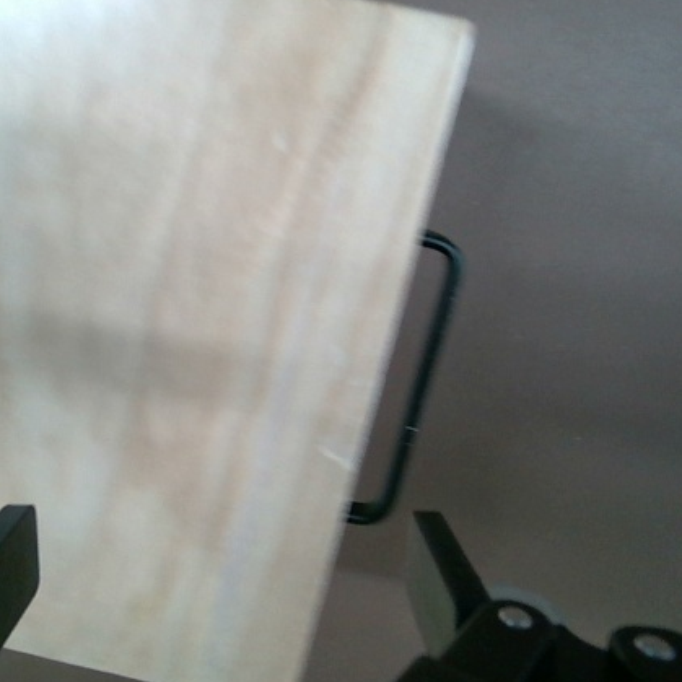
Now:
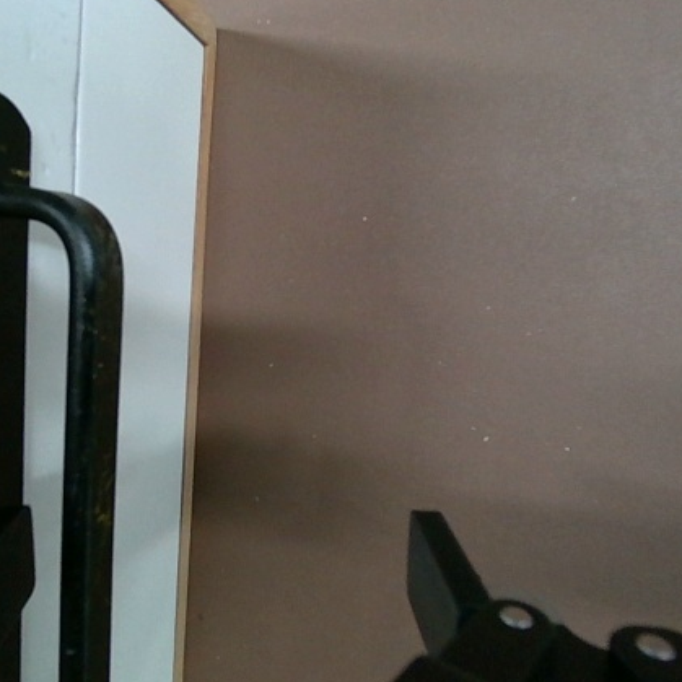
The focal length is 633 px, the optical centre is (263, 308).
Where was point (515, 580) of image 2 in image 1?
[515, 413]
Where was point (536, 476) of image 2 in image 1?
[538, 359]
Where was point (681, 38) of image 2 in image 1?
[671, 129]
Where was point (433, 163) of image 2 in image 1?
[520, 176]
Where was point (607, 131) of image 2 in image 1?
[620, 174]
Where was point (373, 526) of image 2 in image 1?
[442, 381]
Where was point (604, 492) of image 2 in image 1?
[572, 370]
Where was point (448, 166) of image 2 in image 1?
[528, 180]
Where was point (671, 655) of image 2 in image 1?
on the gripper
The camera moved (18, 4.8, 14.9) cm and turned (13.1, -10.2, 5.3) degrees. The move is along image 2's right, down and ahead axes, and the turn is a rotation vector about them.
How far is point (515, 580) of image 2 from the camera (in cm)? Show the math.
In image 1: (515, 413)
Lens distortion: small
Corrected for the turn = (515, 413) rotated by (-13.1, 10.2, -5.3) degrees = (699, 555)
Disparity in x = 699 - 515 = 184 px
Pixels from centre = 699 - 263 = 436 px
Depth = (focal length * move right - pixels from centre * move ahead) / disparity = (633 * 18 - 436 * 14.9) / 184 = (11394 - 6496.4) / 184 = 4897.6 / 184 = 26.6 cm
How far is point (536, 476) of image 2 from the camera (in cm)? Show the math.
In image 1: (538, 359)
Lens distortion: small
Corrected for the turn = (538, 359) rotated by (-13.1, 10.2, -5.3) degrees = (713, 488)
Disparity in x = 713 - 536 = 177 px
Pixels from centre = 713 - 263 = 450 px
Depth = (focal length * move right - pixels from centre * move ahead) / disparity = (633 * 18 - 450 * 14.9) / 177 = (11394 - 6705) / 177 = 4689 / 177 = 26.5 cm
